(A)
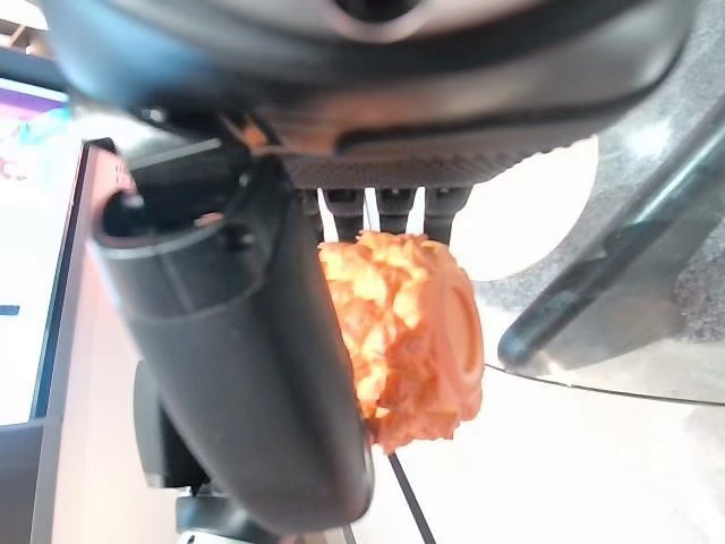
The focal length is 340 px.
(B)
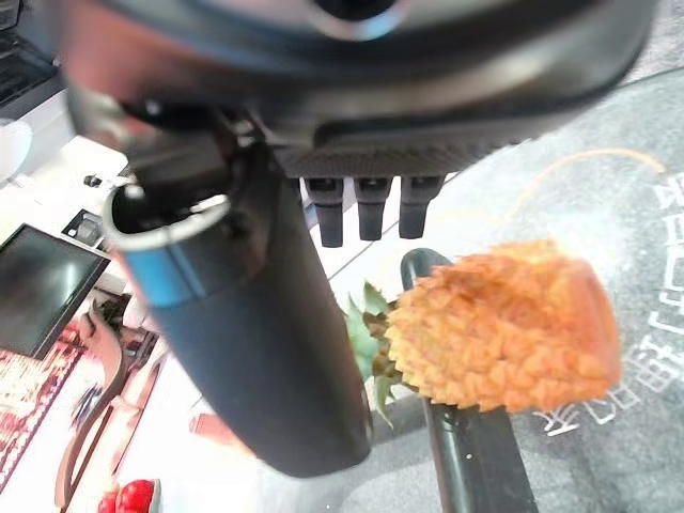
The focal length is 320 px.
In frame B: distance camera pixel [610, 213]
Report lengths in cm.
Its depth is about 19.3 cm.
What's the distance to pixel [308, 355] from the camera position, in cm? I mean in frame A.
Maybe 6.0 cm.
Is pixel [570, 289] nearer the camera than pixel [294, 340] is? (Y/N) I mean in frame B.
N.
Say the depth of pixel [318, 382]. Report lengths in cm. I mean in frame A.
Maybe 6.3 cm.
